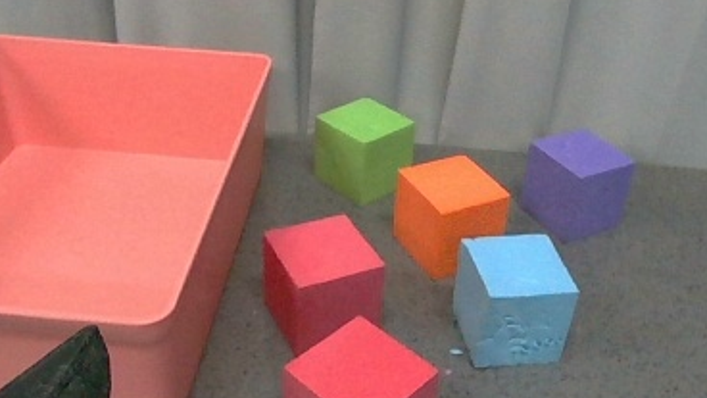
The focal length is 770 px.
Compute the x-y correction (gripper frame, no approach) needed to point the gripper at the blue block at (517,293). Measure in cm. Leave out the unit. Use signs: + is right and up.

(9.0, -19.9)

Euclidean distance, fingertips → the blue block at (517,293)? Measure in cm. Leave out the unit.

36.9

